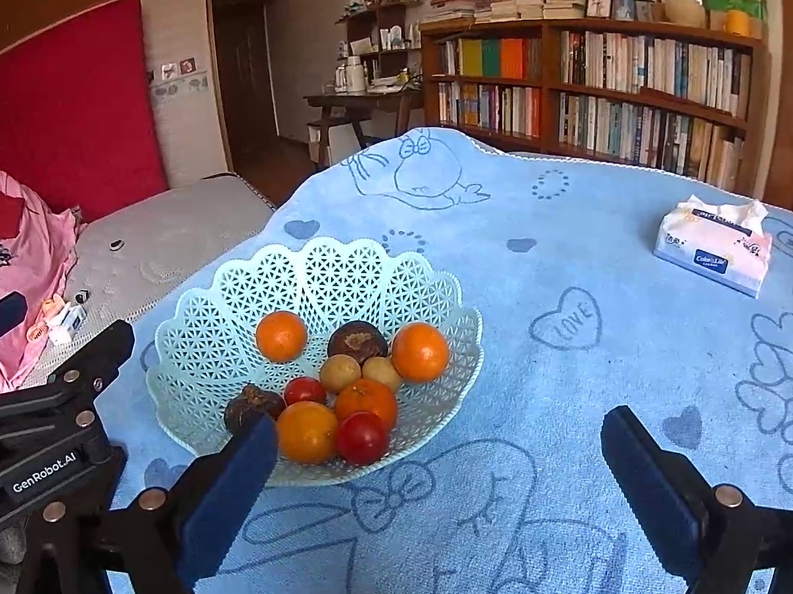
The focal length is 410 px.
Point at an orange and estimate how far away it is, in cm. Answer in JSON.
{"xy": [419, 348], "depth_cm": 24.2}
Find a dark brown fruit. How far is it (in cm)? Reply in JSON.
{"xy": [357, 339], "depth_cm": 27.6}
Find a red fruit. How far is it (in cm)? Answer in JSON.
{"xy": [361, 437], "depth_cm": 19.3}
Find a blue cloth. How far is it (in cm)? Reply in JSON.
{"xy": [408, 585], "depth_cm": 15.7}
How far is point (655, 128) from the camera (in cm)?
117.5
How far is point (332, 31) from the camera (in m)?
2.978
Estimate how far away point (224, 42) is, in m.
3.991
